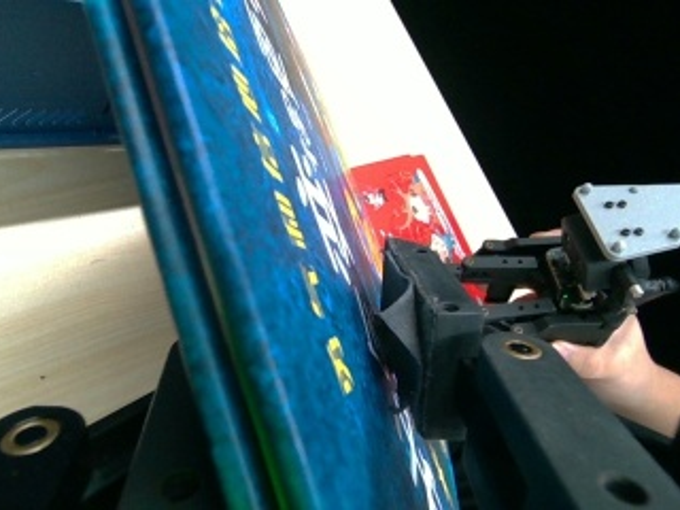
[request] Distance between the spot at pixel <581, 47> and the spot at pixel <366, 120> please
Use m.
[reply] 0.618 meters
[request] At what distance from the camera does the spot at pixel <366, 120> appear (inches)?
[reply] 17.7 inches
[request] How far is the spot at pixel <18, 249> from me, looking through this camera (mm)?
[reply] 202 millimeters
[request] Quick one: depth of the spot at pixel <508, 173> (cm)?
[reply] 104.5 centimeters
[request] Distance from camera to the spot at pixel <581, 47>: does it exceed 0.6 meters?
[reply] yes
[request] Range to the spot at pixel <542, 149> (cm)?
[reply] 97.4 centimeters
